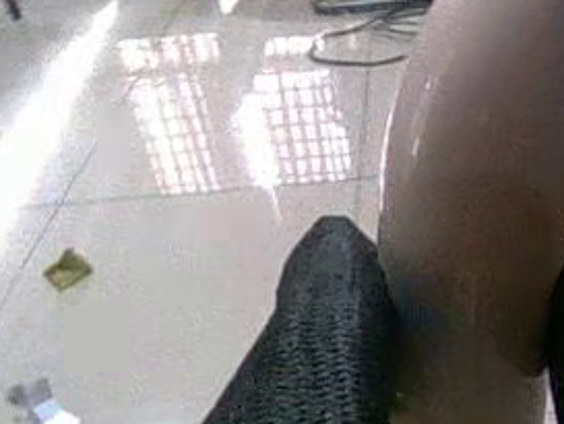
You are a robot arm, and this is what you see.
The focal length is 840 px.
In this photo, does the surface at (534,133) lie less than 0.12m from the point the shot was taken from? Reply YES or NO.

YES

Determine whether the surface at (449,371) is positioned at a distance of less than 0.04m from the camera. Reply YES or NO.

NO

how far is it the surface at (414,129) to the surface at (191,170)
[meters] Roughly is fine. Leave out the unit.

1.44

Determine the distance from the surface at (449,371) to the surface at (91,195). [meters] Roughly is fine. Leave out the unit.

1.45

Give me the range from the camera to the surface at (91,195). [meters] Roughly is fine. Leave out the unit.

1.49

